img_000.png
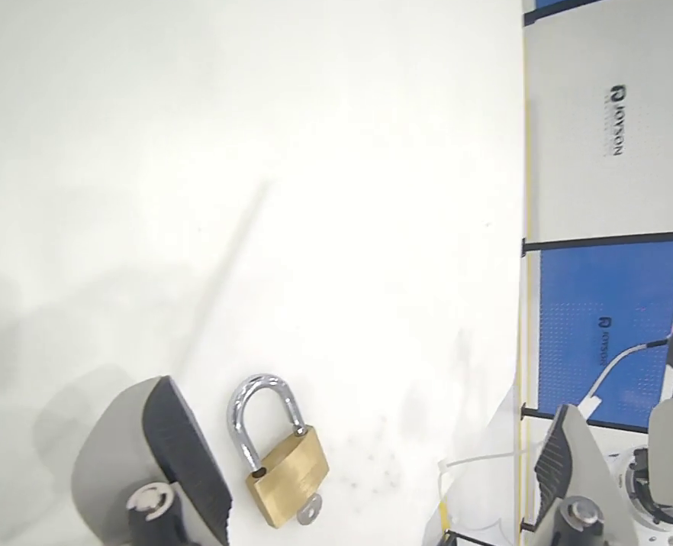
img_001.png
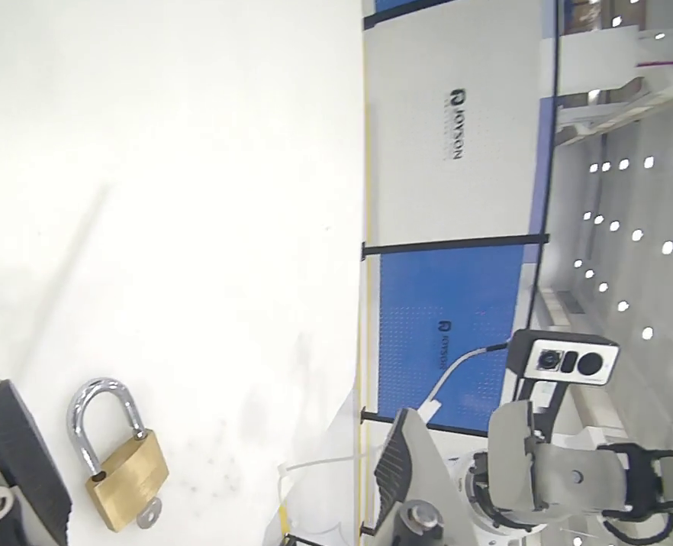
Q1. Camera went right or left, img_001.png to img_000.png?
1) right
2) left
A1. 2)

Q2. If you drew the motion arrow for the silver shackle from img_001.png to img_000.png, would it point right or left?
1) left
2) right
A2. 2)

